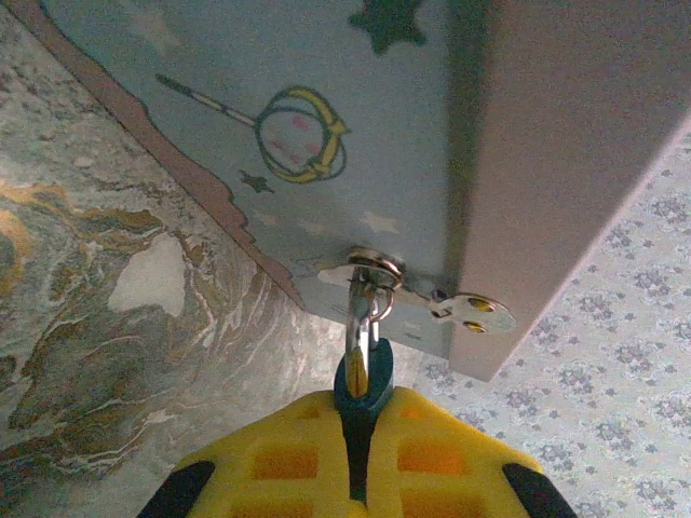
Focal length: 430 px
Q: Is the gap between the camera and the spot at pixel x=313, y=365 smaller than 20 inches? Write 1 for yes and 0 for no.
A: 1
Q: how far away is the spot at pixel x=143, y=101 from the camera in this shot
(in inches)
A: approximately 2.6 inches
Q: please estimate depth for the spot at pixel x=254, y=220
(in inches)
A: approximately 3.7 inches
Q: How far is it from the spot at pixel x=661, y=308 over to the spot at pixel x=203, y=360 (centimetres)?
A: approximately 71.3 centimetres
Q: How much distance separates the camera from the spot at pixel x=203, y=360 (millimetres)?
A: approximately 114 millimetres
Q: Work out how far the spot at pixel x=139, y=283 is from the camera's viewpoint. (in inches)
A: approximately 3.4 inches
